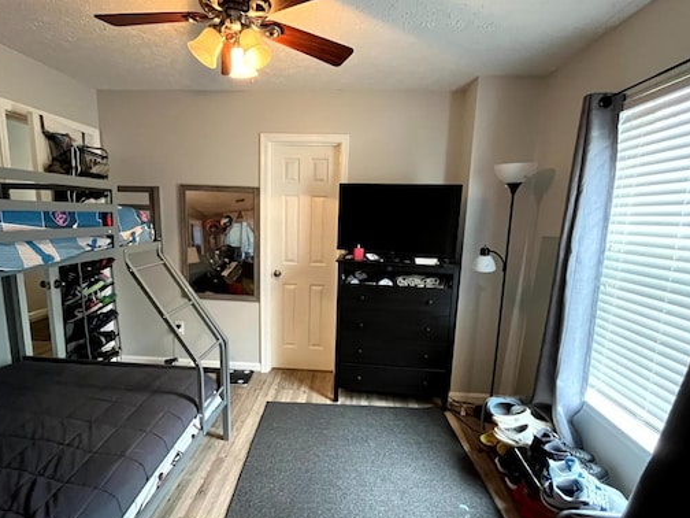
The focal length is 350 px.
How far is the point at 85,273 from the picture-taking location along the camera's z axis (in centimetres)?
255

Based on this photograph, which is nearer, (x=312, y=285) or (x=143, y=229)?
(x=143, y=229)

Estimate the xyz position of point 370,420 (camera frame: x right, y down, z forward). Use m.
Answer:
(0.17, 1.17, 2.46)

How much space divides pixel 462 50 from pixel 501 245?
1.33 metres

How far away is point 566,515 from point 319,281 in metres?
2.19

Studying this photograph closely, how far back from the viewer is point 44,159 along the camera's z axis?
240cm

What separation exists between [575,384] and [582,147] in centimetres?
123

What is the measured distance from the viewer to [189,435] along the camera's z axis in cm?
165

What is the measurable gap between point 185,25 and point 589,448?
305 centimetres

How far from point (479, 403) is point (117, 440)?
8.13 ft

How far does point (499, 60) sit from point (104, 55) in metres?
2.48

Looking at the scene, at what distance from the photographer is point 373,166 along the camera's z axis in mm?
2866

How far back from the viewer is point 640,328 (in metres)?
1.59

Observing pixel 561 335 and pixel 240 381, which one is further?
pixel 240 381

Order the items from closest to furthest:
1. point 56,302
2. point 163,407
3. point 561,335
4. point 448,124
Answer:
point 163,407, point 561,335, point 56,302, point 448,124

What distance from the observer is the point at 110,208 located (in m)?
1.71

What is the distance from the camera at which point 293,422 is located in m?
2.36

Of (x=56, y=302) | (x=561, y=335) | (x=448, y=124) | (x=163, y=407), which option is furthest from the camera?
(x=448, y=124)

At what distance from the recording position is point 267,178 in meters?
2.91

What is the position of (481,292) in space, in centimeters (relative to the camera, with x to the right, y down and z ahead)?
(103, 26, 269)

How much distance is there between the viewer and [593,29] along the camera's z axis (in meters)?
1.87

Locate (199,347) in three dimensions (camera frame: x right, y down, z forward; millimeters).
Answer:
(-1351, 815, 3073)
